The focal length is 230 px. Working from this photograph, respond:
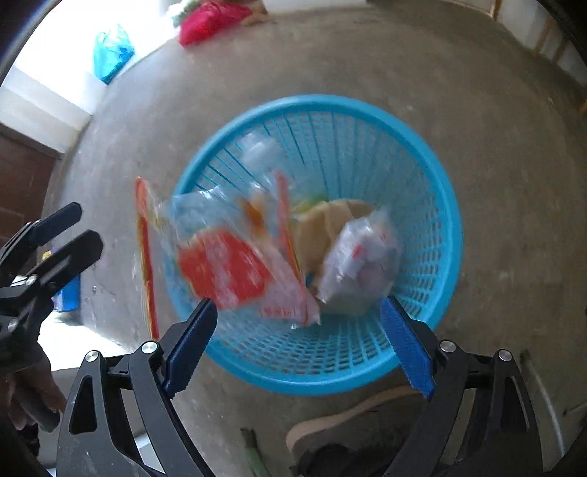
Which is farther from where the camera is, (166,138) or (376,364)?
(166,138)

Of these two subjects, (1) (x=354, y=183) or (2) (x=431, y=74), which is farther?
(2) (x=431, y=74)

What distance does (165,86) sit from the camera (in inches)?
24.89

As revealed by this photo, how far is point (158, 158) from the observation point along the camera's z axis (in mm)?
544

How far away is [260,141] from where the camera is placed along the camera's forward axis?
0.209 meters

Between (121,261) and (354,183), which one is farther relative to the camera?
(121,261)

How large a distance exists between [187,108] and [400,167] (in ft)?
2.200

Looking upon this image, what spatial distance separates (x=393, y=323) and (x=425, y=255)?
0.104m

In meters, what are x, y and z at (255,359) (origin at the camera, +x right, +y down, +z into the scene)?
(-0.038, 0.103, 0.176)

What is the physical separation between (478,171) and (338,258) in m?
0.405

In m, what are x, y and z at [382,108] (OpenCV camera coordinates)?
(0.183, -0.291, 0.405)

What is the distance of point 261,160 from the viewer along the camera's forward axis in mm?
209

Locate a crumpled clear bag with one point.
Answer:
(360, 264)

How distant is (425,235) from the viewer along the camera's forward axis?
0.573ft

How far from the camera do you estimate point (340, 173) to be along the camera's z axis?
10.97 inches

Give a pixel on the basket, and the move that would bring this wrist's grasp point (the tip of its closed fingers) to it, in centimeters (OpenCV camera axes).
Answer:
(330,101), offset (3.0, -17.2, 5.8)

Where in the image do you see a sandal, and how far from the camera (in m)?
[349, 422], 0.264 m

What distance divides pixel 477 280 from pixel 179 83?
3.493ft

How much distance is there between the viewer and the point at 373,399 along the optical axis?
0.310 metres

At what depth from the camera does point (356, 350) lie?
6.79 inches
